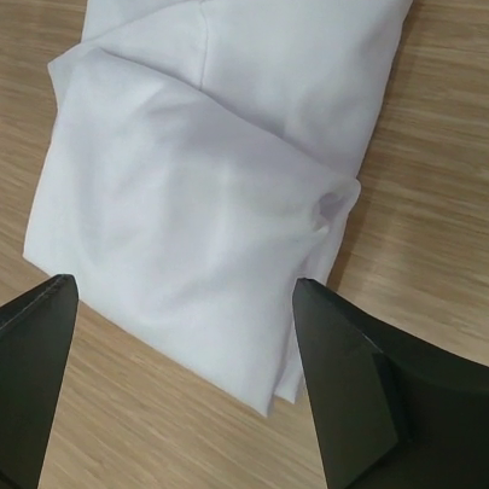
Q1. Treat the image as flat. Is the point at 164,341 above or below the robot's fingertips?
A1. below

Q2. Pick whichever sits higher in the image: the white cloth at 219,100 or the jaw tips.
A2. the white cloth at 219,100

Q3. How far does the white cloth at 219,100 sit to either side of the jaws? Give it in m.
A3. right: 0.02

